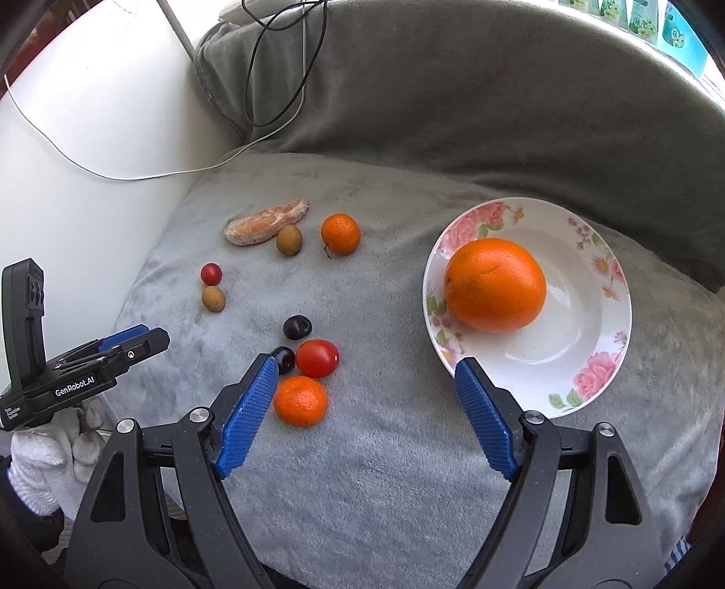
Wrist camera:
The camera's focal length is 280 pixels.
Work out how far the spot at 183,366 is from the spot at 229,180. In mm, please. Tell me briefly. It's about 267 mm.
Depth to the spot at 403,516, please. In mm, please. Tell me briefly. 150 mm.
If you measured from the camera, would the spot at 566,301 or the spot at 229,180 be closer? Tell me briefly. The spot at 566,301.
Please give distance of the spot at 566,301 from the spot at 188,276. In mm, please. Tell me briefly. Estimated: 403 mm.
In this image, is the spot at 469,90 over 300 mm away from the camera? No.
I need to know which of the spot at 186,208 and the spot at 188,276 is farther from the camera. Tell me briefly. The spot at 186,208, by depth.
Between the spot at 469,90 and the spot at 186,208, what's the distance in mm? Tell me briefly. My estimate is 409 mm.
